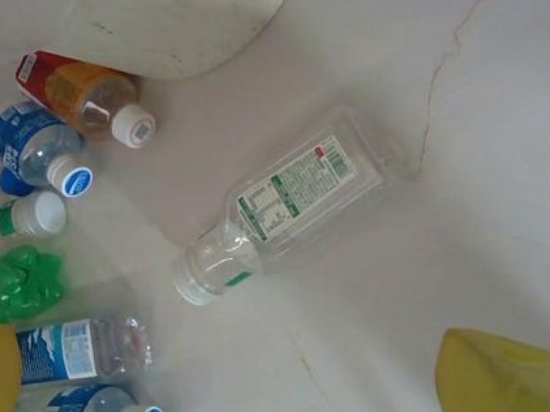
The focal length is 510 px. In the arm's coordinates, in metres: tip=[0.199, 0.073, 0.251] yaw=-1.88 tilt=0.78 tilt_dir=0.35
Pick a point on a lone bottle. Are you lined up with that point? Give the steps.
Lone bottle: pixel (292, 196)
Spot straight below the gripper: (441, 272)
Error right in the image ≈ -0.067 m
Error up in the image ≈ 0.044 m
Image right, in the arm's axes = (cos(yaw), sin(yaw)) = (cos(-1.88), sin(-1.88)) = (-0.304, -0.953)
Image up, in the arm's axes = (-sin(yaw), cos(yaw)) = (0.953, -0.304)
Move = error right * image right + error up * image up = -0.067 * (-0.304, -0.953) + 0.044 * (0.953, -0.304) = (0.062, 0.050) m
Goal = tip + move = (0.199, 0.073) + (0.062, 0.050) = (0.261, 0.123) m
Length of the move = sqrt(0.062^2 + 0.050^2) = 0.080 m
Lined up (within 0.02 m)? 0.080 >= 0.02, so no
